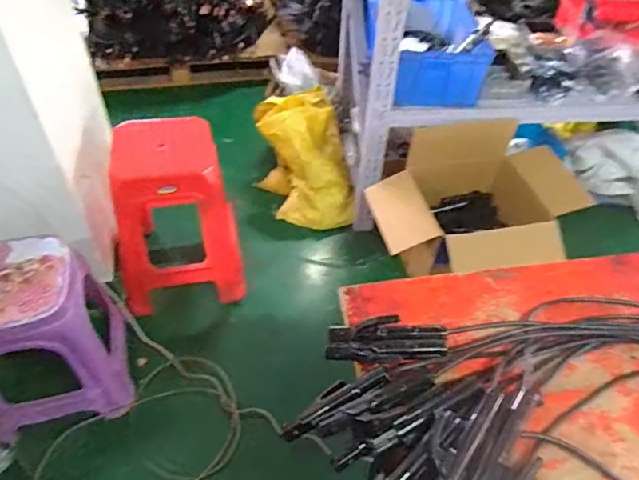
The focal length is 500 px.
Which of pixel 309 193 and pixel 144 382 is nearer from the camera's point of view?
pixel 144 382

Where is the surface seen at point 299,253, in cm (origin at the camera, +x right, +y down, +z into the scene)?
(-8.0, 5.3, 200.8)

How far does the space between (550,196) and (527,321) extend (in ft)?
3.89

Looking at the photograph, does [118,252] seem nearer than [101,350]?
No

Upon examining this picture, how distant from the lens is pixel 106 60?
2.42 m

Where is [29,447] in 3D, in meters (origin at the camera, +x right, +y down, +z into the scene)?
(-0.771, 0.553, 1.358)

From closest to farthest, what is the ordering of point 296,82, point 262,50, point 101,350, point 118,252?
1. point 101,350
2. point 118,252
3. point 296,82
4. point 262,50

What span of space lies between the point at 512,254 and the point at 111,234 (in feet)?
4.04

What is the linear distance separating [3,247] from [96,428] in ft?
1.82

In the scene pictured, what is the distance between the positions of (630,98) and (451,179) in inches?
27.46

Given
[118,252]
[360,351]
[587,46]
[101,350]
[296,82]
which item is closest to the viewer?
[360,351]

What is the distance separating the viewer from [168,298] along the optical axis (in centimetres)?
169.6

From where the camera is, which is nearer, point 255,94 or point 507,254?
point 507,254

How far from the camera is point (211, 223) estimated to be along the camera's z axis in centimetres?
159.0

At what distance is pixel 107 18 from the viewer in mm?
2308

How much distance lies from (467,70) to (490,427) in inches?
49.04

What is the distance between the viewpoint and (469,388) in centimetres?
74.8

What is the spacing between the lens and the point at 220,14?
2.49 meters

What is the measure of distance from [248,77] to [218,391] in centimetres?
180.2

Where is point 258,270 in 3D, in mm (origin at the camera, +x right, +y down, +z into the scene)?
(-220, 108, 1820)

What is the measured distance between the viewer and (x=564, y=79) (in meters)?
1.77

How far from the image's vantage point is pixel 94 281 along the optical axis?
1.48 meters

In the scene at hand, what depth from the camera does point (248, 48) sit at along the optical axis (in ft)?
8.98
